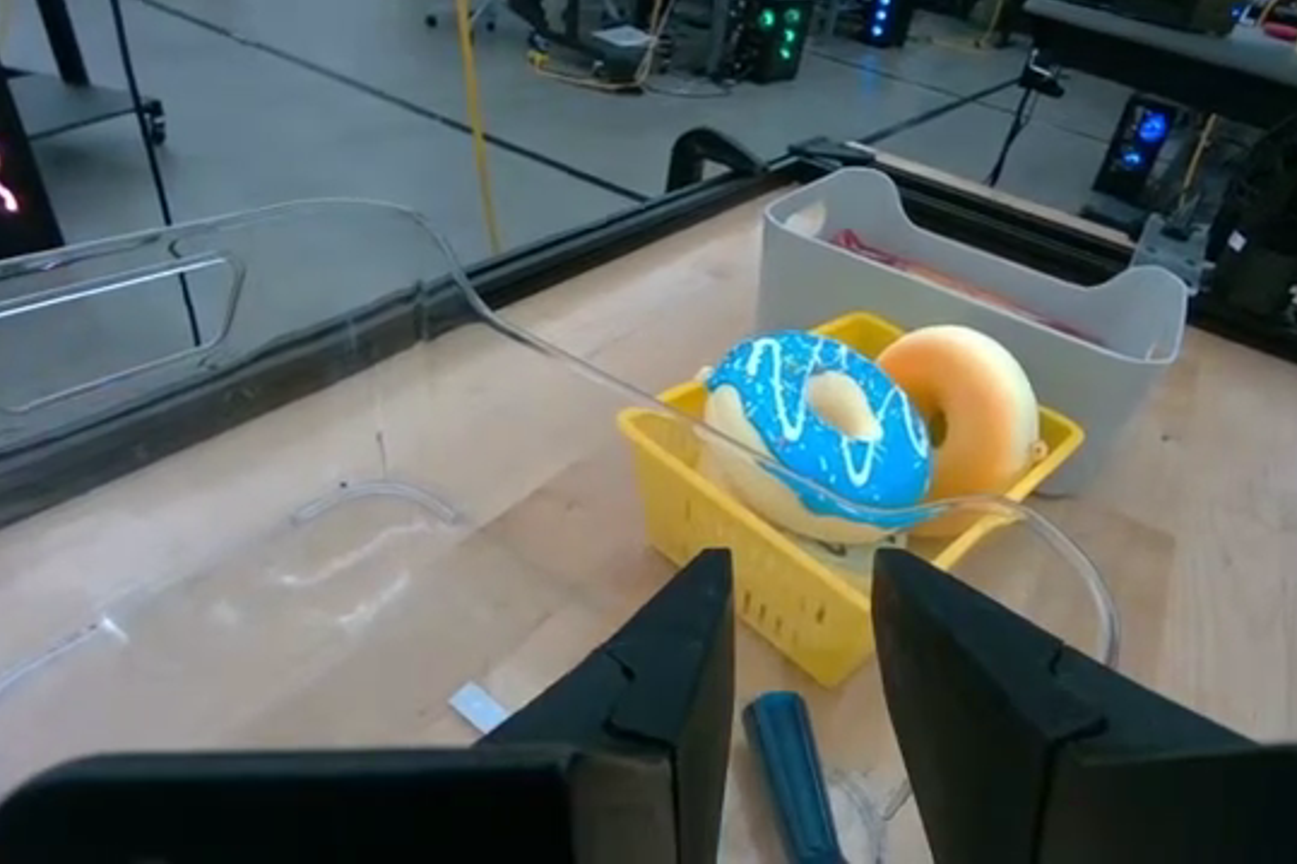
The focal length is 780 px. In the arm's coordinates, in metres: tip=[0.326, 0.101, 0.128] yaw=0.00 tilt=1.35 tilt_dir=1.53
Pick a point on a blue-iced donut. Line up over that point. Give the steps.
Blue-iced donut: at (824, 429)
Spot straight below the gripper: below the image
Offset right in the image ≈ 0.031 m
Offset up in the image ≈ 0.130 m
Image right, in the arm's axes = (cos(yaw), sin(yaw)) = (cos(0.00), sin(0.00)) = (1.000, 0.000)
Image up, in the arm's axes = (-sin(yaw), cos(yaw)) = (0.000, 1.000)
Move = offset right · image right + offset up · image up = 0.031 · (1.000, 0.000) + 0.130 · (0.000, 1.000) = (0.031, 0.130) m
Goal = tip + move = (0.326, 0.101) + (0.031, 0.130) = (0.357, 0.231) m
Distance to move = √(0.031² + 0.130²) = 0.134 m
Lined up before moving (within 0.02 m)? 0.134 ≥ 0.02, so no
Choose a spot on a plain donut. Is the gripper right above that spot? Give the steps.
Plain donut: at (970, 405)
Spot straight below the gripper: below the image
Offset right in the image ≈ 0.091 m
Offset up in the image ≈ 0.168 m
Image right, in the arm's axes = (cos(yaw), sin(yaw)) = (cos(0.00), sin(0.00)) = (1.000, 0.000)
Image up, in the arm's axes = (-sin(yaw), cos(yaw)) = (0.000, 1.000)
Move = offset right · image right + offset up · image up = 0.091 · (1.000, 0.000) + 0.168 · (0.000, 1.000) = (0.091, 0.168) m
Goal = tip + move = (0.326, 0.101) + (0.091, 0.168) = (0.417, 0.269) m
Distance to move = √(0.091² + 0.168²) = 0.191 m
Lined up (within 0.02 m)? 0.191 ≥ 0.02, so no
